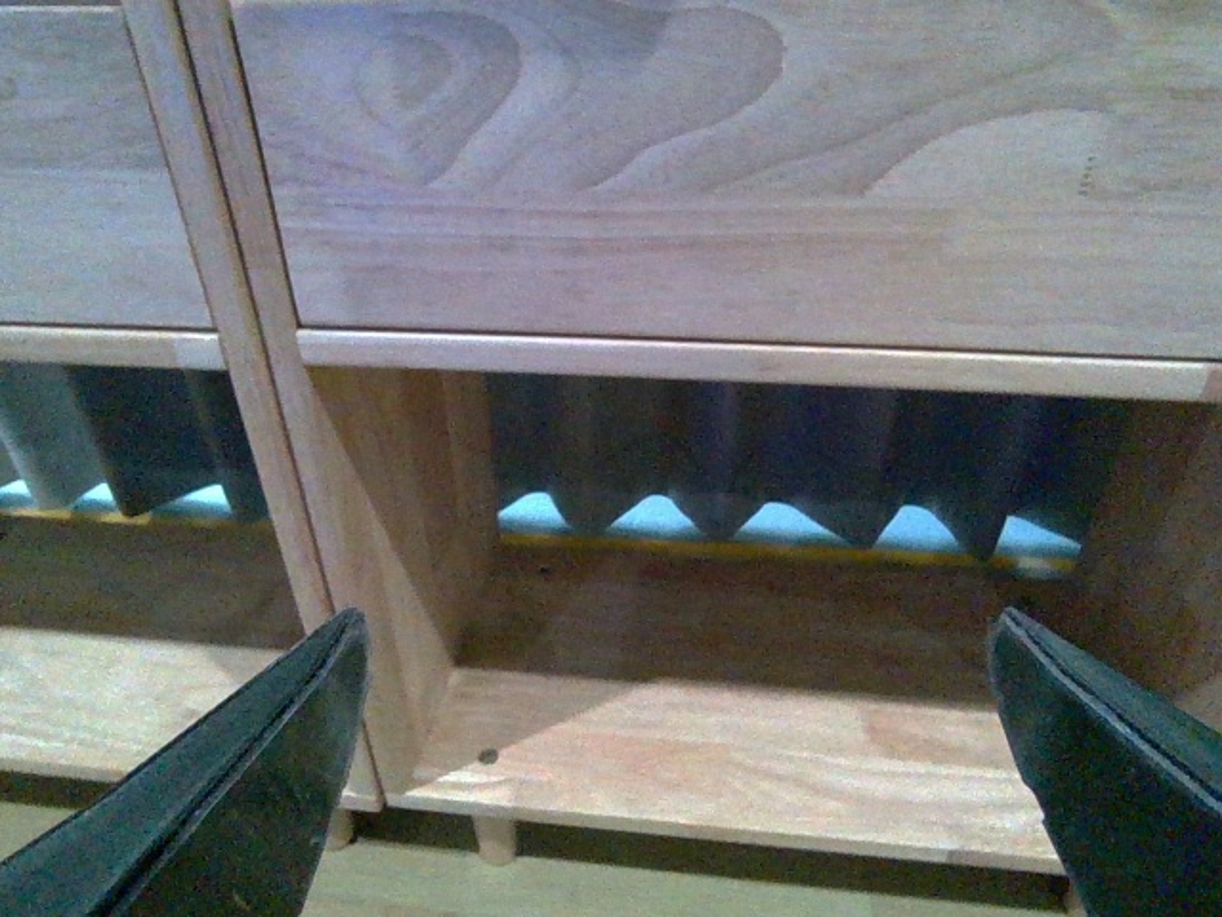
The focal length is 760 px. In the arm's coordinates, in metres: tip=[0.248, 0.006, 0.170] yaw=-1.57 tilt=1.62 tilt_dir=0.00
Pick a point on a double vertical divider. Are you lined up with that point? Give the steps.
Double vertical divider: at (251, 383)
Where the gripper would land, going straight down: below the image
Error right in the image ≈ -0.187 m
Error up in the image ≈ 0.268 m
Image right, in the arm's axes = (cos(yaw), sin(yaw)) = (cos(-1.57), sin(-1.57)) = (0.001, -1.000)
Image up, in the arm's axes = (-sin(yaw), cos(yaw)) = (1.000, 0.001)
Move = error right × image right + error up × image up = -0.187 × (0.001, -1.000) + 0.268 × (1.000, 0.001) = (0.268, 0.187) m
Target = tip + move = (0.248, 0.006) + (0.268, 0.187) = (0.516, 0.193) m
Distance to move = √(0.268² + 0.187²) = 0.327 m
Lined up (within 0.02 m)? 0.327 ≥ 0.02, so no
